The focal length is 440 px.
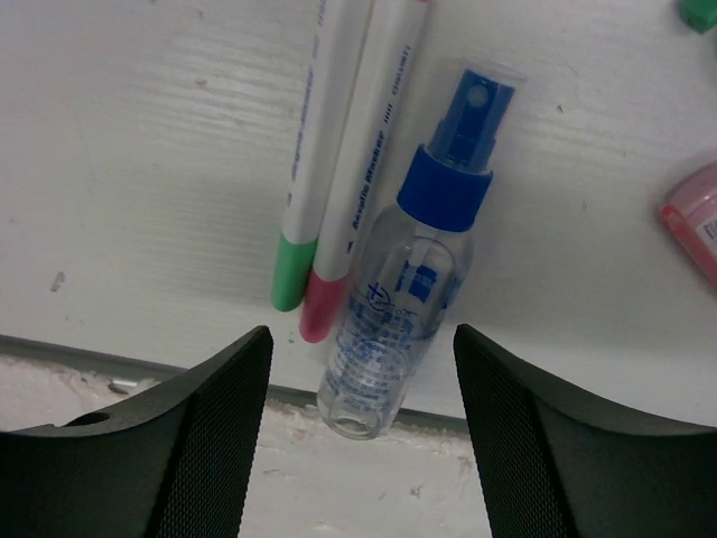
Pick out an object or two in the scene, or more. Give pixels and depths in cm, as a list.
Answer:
- spray bottle [403, 303]: 13.6 cm
- markers [364, 168]: 13.1 cm

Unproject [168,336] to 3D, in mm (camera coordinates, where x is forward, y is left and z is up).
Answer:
(187, 85, -26)

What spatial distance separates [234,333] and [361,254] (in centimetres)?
6.8

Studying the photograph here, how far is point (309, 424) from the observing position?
0.660 feet

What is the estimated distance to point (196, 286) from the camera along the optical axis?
171mm

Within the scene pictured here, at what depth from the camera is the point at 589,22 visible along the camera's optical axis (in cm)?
11.1

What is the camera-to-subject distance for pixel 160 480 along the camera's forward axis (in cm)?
6.9

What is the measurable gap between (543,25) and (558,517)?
0.370ft

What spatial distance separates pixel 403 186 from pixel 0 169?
0.143 m

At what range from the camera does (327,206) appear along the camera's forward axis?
5.48 inches

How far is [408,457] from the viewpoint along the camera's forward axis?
0.204m

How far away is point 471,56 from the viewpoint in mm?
118

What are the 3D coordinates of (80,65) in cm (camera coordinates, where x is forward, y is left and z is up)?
(13.1, 8.6, 6.3)

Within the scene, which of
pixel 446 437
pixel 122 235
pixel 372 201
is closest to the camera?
pixel 372 201

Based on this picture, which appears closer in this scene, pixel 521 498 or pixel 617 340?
pixel 521 498

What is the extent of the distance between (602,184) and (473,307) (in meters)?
0.059

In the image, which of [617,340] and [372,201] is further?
[617,340]

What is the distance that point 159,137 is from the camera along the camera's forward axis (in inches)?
5.51
